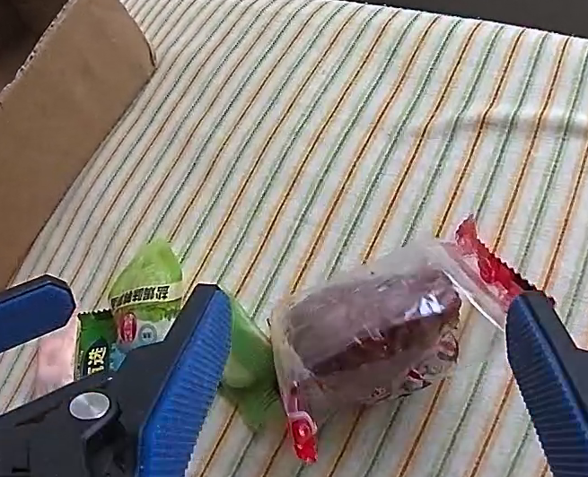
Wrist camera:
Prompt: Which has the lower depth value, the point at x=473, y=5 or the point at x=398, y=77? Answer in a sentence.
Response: Between the point at x=473, y=5 and the point at x=398, y=77, the one that comes first in depth is the point at x=398, y=77.

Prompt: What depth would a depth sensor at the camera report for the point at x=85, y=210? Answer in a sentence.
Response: The point at x=85, y=210 is at a depth of 23.1 centimeters.

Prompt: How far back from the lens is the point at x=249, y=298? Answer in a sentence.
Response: The distance between the lens and the point at x=249, y=298 is 18.6 centimeters.

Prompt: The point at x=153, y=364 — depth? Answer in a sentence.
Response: From the viewpoint of this photo, the point at x=153, y=364 is 9.4 centimeters away.

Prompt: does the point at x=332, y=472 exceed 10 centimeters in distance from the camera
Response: Yes

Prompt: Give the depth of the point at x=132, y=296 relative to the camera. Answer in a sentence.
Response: From the viewpoint of this photo, the point at x=132, y=296 is 18.2 centimeters away.

